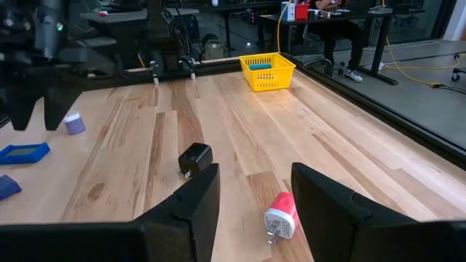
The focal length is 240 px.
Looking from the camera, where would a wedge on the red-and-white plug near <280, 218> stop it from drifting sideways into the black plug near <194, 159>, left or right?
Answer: left
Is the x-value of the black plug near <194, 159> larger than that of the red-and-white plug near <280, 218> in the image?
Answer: no
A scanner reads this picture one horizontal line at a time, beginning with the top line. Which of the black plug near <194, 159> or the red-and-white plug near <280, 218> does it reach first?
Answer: the black plug
